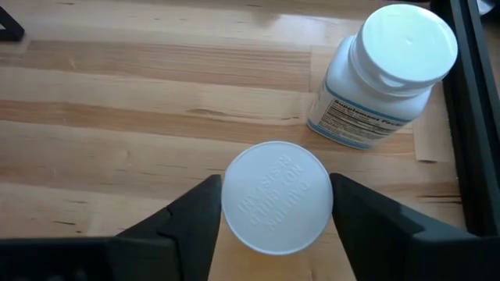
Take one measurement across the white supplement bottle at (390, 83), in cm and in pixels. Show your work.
Real span ≈ 4.8 cm
Endpoints: (338, 48), (424, 106)
Span in pixels = √((424 − 338)² + (106 − 48)²) = 104 px
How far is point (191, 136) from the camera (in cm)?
17.5
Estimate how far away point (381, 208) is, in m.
0.072
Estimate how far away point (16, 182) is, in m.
0.168
